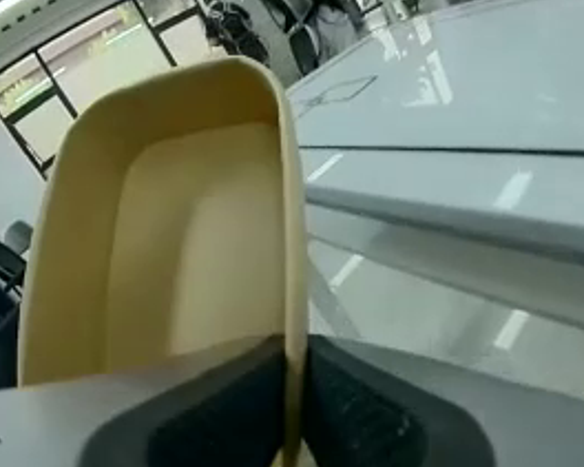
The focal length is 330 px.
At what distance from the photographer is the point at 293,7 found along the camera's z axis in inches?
66.07

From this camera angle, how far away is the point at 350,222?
0.570m

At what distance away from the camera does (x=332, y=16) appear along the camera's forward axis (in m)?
1.764

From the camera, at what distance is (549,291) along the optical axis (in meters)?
0.304

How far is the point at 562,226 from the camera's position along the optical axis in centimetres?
13.1

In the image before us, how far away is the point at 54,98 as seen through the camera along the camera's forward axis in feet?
13.029

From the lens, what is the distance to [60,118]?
4.114 meters

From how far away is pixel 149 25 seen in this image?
440.6 centimetres

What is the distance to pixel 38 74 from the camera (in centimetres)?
373.3
